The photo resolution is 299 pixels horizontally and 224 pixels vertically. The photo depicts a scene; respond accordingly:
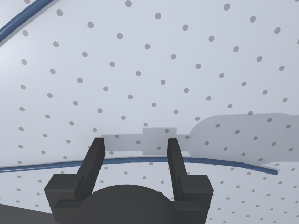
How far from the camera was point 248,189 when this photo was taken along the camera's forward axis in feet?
0.66

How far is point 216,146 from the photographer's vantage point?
6.75 inches

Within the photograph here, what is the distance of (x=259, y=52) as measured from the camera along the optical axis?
0.431ft

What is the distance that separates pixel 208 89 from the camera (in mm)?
144

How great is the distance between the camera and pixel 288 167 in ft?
0.61

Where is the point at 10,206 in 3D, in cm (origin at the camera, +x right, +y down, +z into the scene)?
(-40.8, 27.9, 49.0)

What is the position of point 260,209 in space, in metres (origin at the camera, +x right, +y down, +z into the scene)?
(0.144, 0.126, 0.218)

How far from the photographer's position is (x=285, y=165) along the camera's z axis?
0.606ft

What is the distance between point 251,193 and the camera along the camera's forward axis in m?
0.20

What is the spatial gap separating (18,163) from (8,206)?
0.47 m

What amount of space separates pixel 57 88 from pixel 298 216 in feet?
1.09

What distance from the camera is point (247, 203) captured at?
21.2 cm

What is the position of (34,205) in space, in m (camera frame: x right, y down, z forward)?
(-0.142, 0.116, 0.205)

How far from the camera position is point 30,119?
153mm
